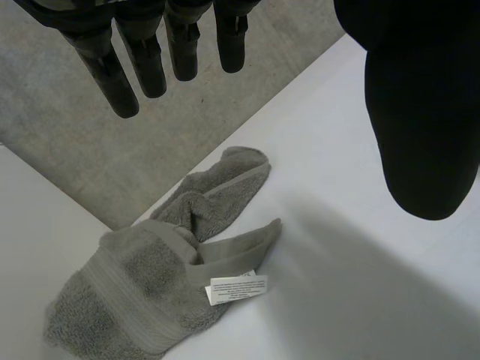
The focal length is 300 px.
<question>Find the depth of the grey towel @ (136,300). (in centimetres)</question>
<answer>29.8 cm</answer>
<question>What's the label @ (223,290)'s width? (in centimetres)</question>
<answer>1.7 cm</answer>
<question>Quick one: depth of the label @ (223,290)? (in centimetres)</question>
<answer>23.5 cm</answer>
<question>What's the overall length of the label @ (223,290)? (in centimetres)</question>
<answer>5.0 cm</answer>
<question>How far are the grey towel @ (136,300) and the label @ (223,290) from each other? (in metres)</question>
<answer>0.117 m</answer>
